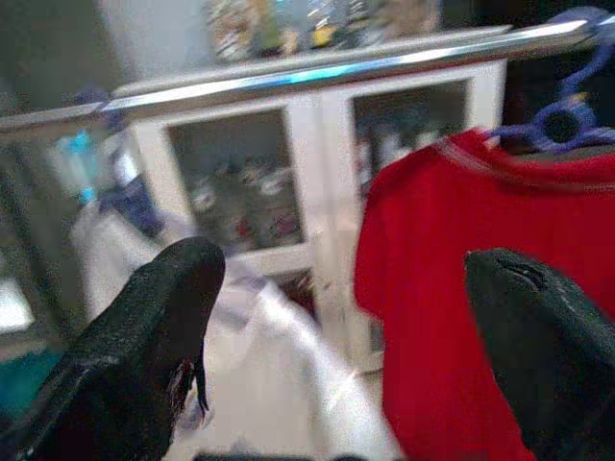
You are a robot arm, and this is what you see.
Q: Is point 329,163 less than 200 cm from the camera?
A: yes
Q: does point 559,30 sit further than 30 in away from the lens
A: no
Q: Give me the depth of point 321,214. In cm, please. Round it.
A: 87 cm
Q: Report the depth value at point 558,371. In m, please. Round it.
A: 0.07 m
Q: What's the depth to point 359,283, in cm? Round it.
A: 55 cm
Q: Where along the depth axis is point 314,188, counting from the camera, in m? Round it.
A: 0.85 m
